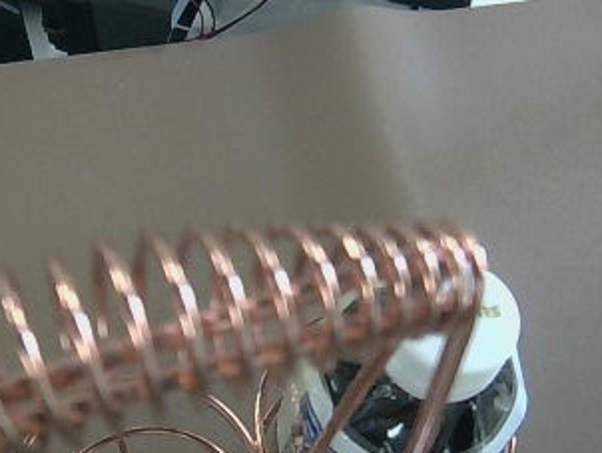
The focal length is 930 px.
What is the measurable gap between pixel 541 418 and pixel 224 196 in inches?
7.49

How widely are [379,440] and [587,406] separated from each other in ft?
0.760

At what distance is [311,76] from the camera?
0.533 m

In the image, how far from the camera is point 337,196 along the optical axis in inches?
19.39

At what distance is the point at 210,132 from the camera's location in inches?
19.99

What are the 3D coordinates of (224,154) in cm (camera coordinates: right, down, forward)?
(-4.1, -3.8, 50.1)

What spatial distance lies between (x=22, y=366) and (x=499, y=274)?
1.326ft

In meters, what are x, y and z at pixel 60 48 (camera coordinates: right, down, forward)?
(-0.160, -0.119, 0.621)

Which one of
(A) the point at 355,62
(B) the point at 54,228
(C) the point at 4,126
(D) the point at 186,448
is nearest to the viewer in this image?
(D) the point at 186,448

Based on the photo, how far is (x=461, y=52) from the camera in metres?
0.549

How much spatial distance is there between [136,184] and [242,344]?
1.313ft

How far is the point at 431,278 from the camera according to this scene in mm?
106

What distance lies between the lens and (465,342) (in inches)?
4.67

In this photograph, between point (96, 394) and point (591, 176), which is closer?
point (96, 394)

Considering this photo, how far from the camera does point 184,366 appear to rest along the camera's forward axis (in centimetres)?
9.5

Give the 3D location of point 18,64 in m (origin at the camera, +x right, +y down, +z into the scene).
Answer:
(-0.159, -0.092, 0.523)

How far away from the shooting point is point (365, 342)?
10.5 centimetres

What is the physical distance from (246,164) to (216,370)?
0.406m

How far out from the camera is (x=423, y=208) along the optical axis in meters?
0.493

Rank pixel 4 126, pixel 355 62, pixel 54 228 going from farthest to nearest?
pixel 355 62
pixel 4 126
pixel 54 228

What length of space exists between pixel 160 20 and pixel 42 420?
1.536ft

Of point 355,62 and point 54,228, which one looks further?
point 355,62

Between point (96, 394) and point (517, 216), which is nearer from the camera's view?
point (96, 394)
